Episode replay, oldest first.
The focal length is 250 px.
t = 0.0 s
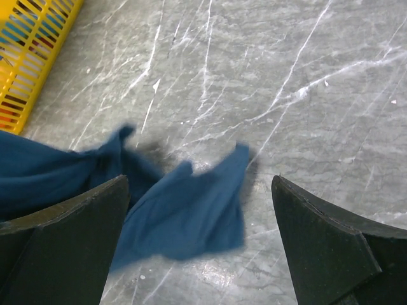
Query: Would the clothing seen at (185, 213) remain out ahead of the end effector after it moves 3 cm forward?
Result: yes
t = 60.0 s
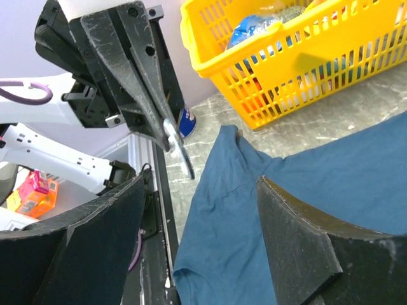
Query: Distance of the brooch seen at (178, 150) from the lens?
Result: 17 cm
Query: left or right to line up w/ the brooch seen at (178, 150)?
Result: left
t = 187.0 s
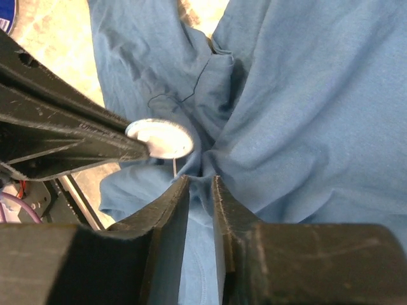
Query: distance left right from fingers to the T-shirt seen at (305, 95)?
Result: 7 cm to the right
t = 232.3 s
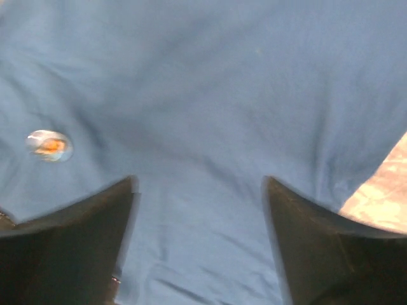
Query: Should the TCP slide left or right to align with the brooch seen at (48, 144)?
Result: left
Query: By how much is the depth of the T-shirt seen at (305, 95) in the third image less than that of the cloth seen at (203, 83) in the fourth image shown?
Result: 11 cm
